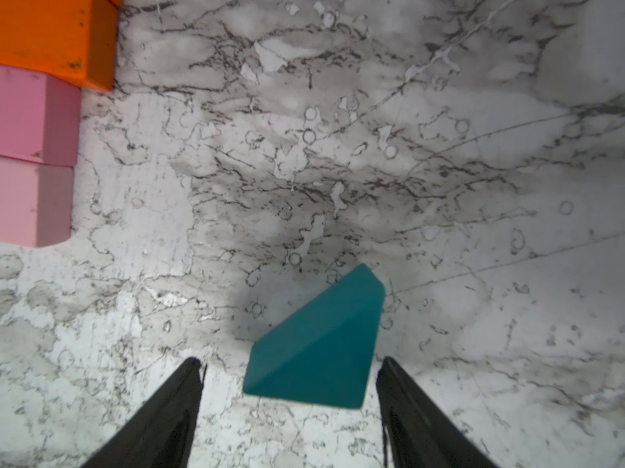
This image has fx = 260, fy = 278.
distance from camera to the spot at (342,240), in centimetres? Depth: 11.0 cm.
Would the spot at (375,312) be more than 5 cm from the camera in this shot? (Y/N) Y.
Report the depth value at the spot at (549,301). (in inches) It's about 4.7 in away.
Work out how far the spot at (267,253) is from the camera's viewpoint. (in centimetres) Its depth is about 11.0 cm.
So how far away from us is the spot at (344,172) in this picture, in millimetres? Looks like 106 mm.
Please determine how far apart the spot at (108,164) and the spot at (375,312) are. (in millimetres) Approximately 116 mm.
